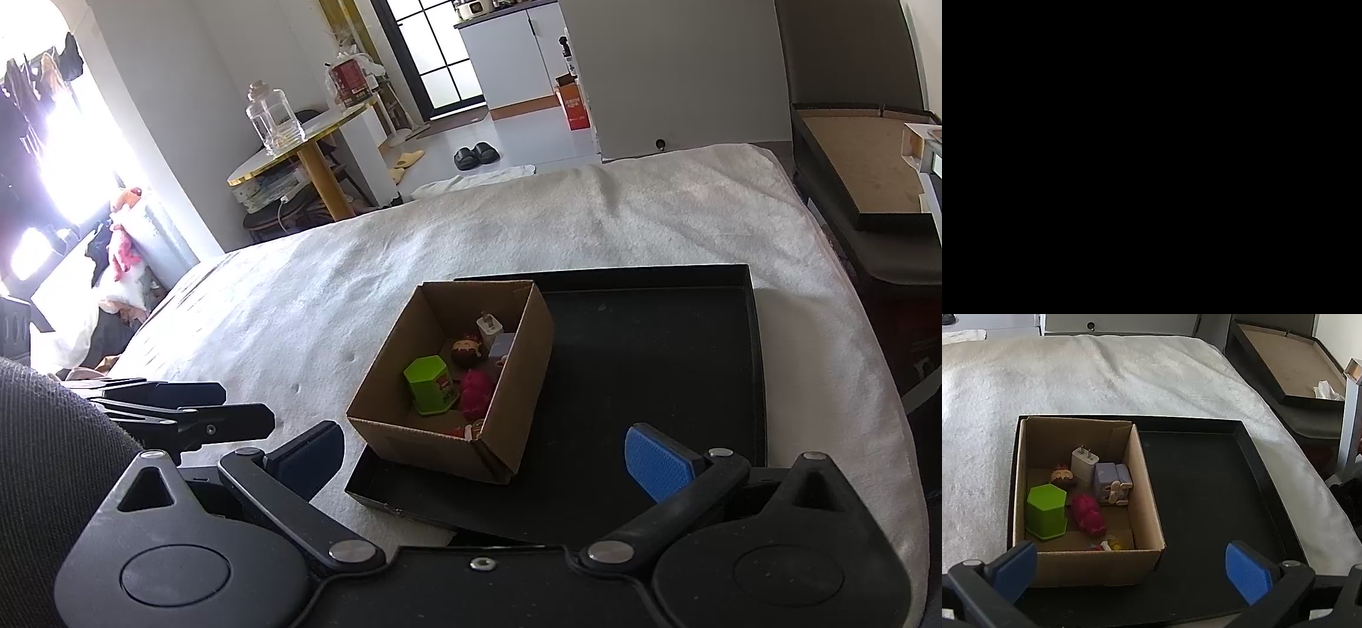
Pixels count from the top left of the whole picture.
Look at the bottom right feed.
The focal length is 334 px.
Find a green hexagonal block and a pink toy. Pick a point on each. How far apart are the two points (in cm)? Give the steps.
Green hexagonal block: pixel (1045, 511), depth ≈ 36.3 cm
Pink toy: pixel (1088, 515), depth ≈ 39.6 cm
Offset in the image plane ≈ 4.5 cm
Depth offset = 39.6 - 36.3 = 3.3 cm
Distance = √(offset in the image plane² + depth offset²) = √(4.5² + 3.3²) = 5.6 cm
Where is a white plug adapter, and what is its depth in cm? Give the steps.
Pixel: (1084, 465)
Edge pixels: (1078, 482), (1087, 449)
Span in pixels = √((1087 - 1078)² + (482 - 449)²) = 34 px
Real span ≈ 4.6 cm
Depth = focal length · real span / span in pixels = 334 · 4.6 / 34 = 45.2 cm
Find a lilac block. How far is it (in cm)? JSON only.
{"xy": [1107, 482], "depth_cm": 41.5}
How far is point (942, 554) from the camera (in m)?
0.35
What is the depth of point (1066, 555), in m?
0.29
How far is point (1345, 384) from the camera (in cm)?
91.3
